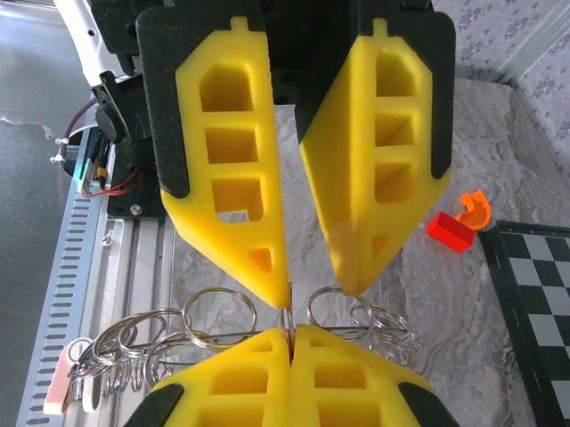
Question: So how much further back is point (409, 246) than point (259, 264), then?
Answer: 42.8 cm

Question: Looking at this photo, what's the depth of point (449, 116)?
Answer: 8.8 cm

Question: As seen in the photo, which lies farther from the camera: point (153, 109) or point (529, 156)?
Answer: point (529, 156)

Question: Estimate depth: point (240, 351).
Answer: 7.7 cm

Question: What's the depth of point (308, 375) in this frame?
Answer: 6.7 cm

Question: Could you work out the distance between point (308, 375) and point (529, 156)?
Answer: 78.4 cm

